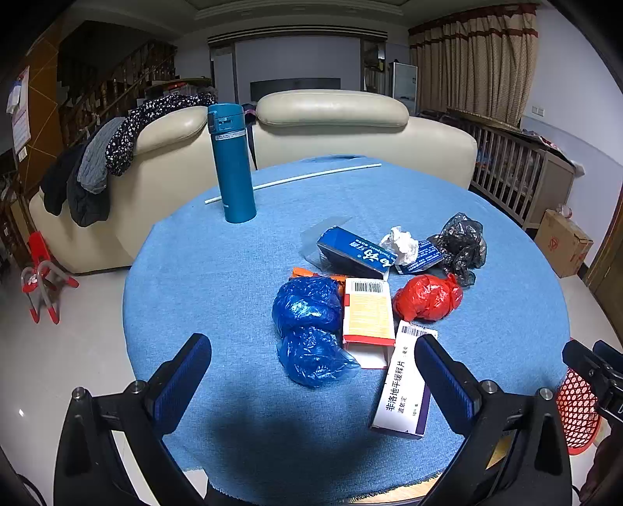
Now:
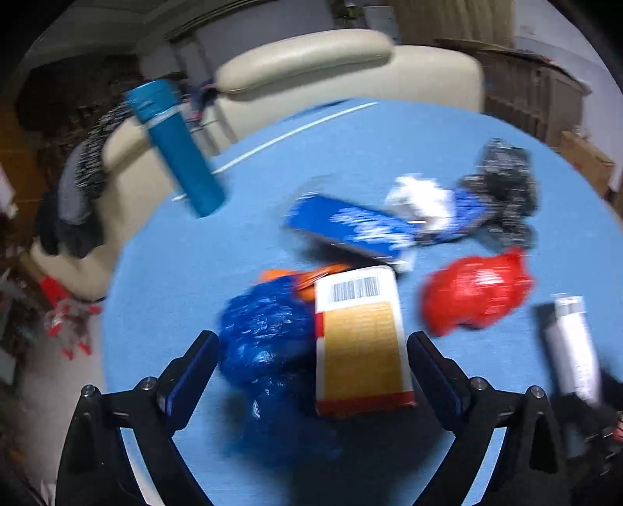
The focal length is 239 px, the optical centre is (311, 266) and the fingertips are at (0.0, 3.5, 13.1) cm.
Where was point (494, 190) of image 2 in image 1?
[450, 245]
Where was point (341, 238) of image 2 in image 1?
[355, 256]
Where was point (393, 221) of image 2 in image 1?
[384, 251]
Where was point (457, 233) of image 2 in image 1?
[418, 268]
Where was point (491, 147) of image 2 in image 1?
[457, 219]
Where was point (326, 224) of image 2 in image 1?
[347, 246]
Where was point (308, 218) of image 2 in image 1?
[333, 240]
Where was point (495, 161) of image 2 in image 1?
[456, 228]
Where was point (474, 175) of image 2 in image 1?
[441, 235]
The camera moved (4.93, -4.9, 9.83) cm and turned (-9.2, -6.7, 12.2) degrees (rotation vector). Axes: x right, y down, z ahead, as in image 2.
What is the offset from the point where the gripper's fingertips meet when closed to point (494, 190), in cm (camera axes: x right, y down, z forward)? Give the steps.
Match in image 1: (450, 245)
Lens distortion: too large to triangulate
Depth ≈ 16.0 cm
Right of the camera ≈ 16.5 cm
Down from the camera ≈ -6.9 cm
Offset = (right, down, depth) - fingertips = (16.5, -6.9, 16.0) - (0.0, 3.5, 13.1) = (16.5, -10.4, 2.9) cm
Would closing now pinch that exact spot? no
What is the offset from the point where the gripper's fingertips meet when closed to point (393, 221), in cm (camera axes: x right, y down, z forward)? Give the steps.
Match in image 1: (384, 251)
Lens distortion: small
Corrected for the turn = (384, 251) rotated by (9.2, 6.7, -12.2) degrees = (409, 191)
Parallax in y = 191 - 221 = -30 px
Pixels from centre = 191 - 266 = -75 px
Depth = (focal length * move down - pixels from centre * move ahead) / parallax = (239 * (-4.9) - (-75) * 9.83) / (-30) = (-1171.1 - (-737.25)) / (-30) = -433.85 / (-30) = 14.5 cm
Right of the camera ≈ 5.2 cm
Down from the camera ≈ -2.9 cm
Offset = (right, down, depth) - fingertips = (5.2, -2.9, 14.5) - (0.0, 3.5, 13.1) = (5.2, -6.4, 1.4) cm
Would closing now pinch that exact spot? no
